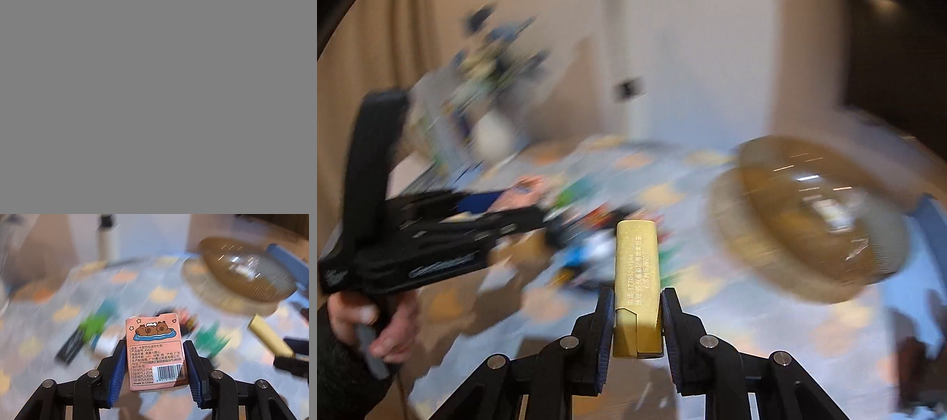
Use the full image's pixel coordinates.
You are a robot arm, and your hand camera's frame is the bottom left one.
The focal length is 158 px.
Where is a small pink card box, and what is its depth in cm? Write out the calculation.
Pixel: (156, 353)
Endpoints: (126, 356), (182, 349)
Size in the image = sqrt((182 - 126)^2 + (356 - 349)^2) = 56 px
True size: about 3.9 cm
Depth = focal length * true size / size in the image = 158 * 3.9 / 56 = 11.0 cm
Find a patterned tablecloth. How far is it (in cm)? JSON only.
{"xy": [28, 375], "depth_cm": 15.7}
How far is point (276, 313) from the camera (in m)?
0.278
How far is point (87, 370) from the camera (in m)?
0.184
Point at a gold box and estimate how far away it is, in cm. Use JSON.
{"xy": [269, 336], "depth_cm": 12.1}
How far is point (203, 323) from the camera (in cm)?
25.5
